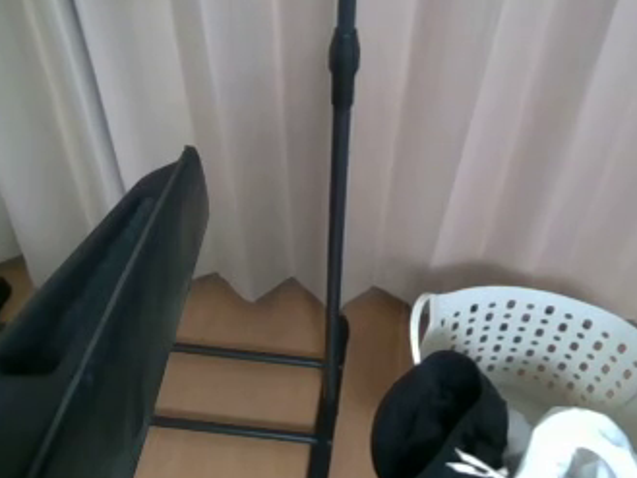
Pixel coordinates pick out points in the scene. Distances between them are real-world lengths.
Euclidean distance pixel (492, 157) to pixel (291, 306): 600 mm
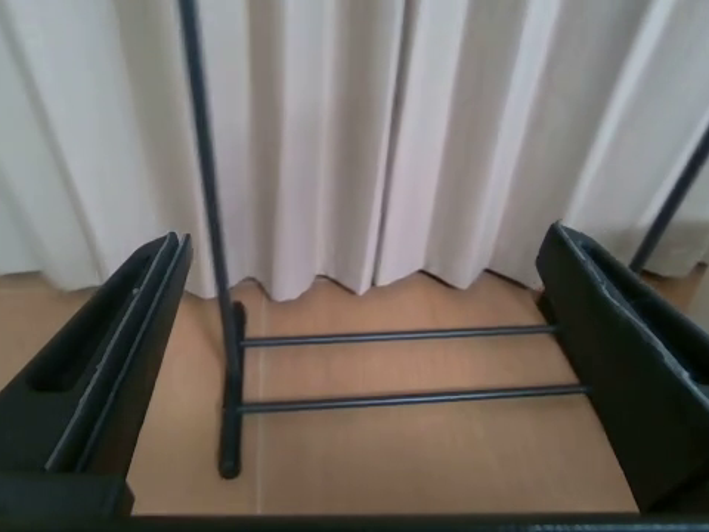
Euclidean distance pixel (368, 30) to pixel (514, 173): 482 mm
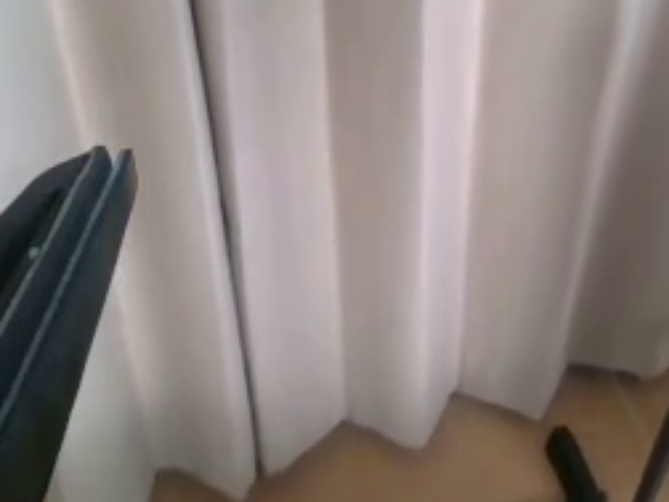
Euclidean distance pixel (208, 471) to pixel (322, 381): 195 mm
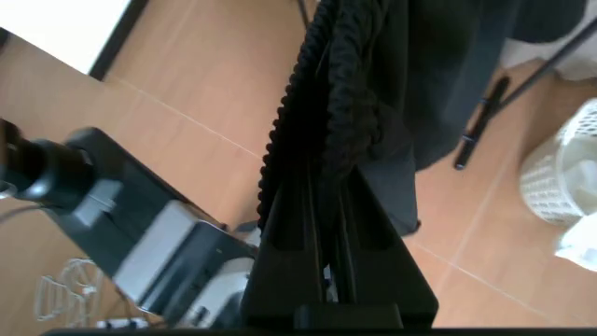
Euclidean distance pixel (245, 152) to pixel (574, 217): 1156 mm
